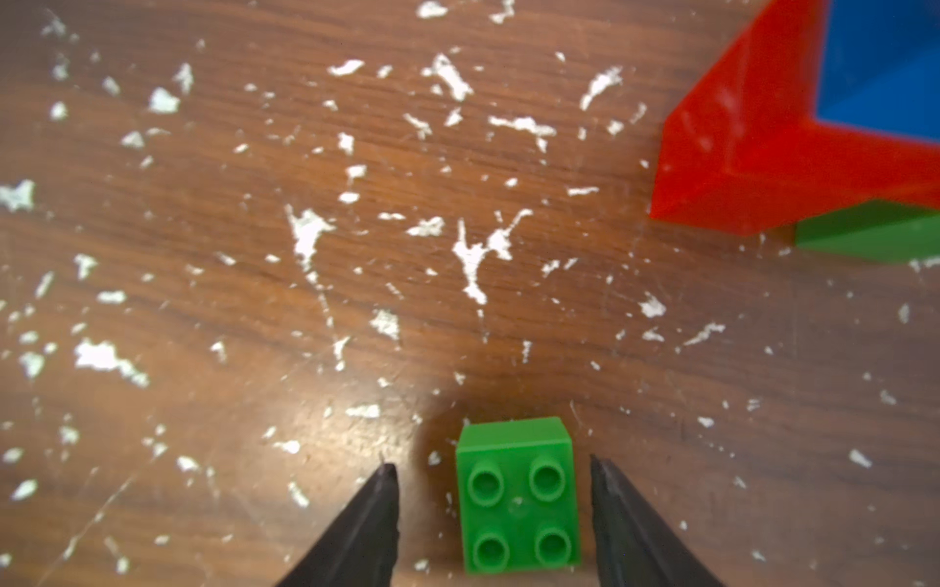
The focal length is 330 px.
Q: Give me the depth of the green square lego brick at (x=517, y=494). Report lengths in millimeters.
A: 90 mm
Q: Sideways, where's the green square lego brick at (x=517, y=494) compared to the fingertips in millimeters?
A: 8 mm to the right
